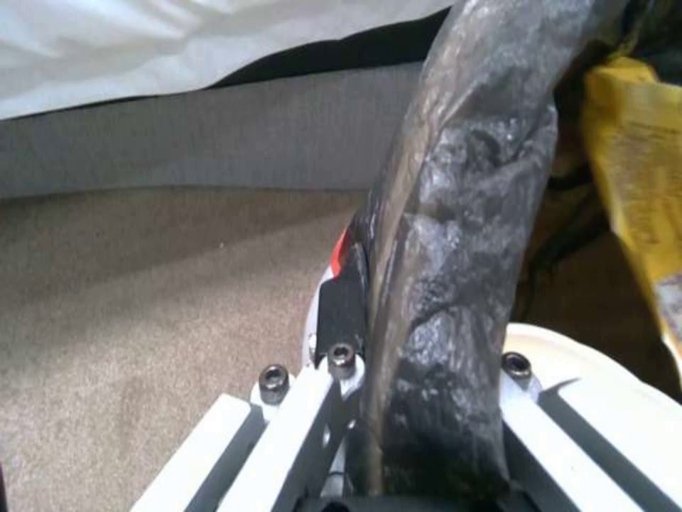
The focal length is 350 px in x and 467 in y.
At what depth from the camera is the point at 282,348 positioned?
1.544 feet

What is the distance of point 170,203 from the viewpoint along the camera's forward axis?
1.766 feet

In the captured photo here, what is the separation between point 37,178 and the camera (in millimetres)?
479

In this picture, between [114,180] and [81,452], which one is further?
[114,180]

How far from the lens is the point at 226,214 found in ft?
1.79

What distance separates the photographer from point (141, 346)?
1.453 feet

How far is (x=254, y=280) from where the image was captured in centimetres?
50.7

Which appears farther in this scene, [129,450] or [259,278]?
[259,278]

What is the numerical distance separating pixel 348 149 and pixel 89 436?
436 millimetres

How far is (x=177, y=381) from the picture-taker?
43.2 centimetres

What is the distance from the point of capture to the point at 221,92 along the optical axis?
1.473 feet

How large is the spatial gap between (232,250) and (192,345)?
0.12 m

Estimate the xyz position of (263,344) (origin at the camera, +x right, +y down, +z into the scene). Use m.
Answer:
(-0.103, 0.086, 0.469)

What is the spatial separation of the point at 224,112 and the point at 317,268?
0.697ft

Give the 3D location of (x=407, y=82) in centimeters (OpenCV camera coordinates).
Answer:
(9.4, -18.4, 47.5)

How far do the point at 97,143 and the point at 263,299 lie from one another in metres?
0.28

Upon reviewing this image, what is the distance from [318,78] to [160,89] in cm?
20.4

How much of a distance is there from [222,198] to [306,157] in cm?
14.6

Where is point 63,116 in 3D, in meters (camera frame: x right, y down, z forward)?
(-0.346, -0.135, 0.429)

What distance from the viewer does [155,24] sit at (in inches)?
10.43
